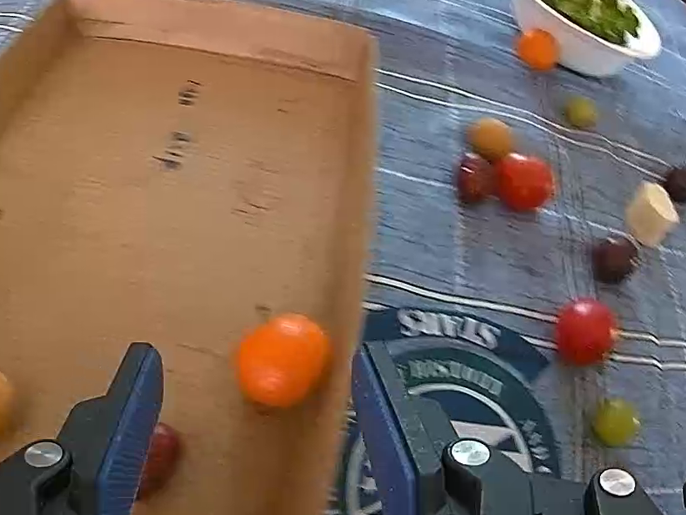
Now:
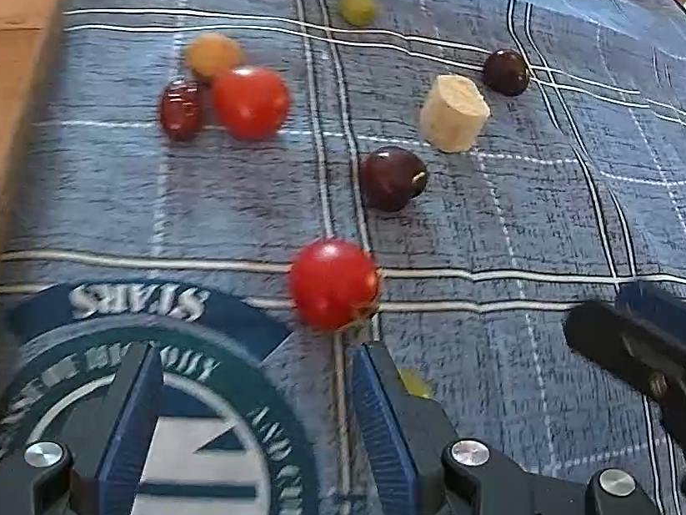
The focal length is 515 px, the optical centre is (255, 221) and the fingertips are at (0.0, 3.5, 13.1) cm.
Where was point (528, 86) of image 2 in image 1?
out of view
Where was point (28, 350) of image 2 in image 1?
[367, 357]
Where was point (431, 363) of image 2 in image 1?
[631, 400]
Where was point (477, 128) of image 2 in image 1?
[664, 229]
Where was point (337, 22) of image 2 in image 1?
[564, 122]
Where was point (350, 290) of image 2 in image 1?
[598, 342]
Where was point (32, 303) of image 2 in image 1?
[368, 318]
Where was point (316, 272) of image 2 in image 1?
[576, 324]
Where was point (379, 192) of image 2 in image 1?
[606, 269]
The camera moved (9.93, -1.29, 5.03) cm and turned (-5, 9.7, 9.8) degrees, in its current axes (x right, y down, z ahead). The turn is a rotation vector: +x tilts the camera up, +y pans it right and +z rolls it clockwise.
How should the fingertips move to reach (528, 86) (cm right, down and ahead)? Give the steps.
Same point in image 1: out of view, so can't triangulate
Depth by eye: about 28.2 cm
Right of the camera: about 17.1 cm
Down from the camera: about -8.5 cm
From the fingertips = (right, down, depth) - fingertips = (17.1, -8.5, 28.2) - (0.0, 3.5, 13.1) = (17.1, -12.0, 15.1) cm
Between the fingers? no
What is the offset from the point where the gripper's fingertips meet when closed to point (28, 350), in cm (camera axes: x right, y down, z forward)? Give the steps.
Same point in image 1: (367, 357)
Lens distortion: too large to triangulate
Depth by eye: about 16.9 cm
Right of the camera: about -8.2 cm
Down from the camera: about 4.7 cm
From the fingertips = (right, down, depth) - fingertips = (-8.2, 4.7, 16.9) - (0.0, 3.5, 13.1) = (-8.2, 1.2, 3.8) cm
Between the fingers? no
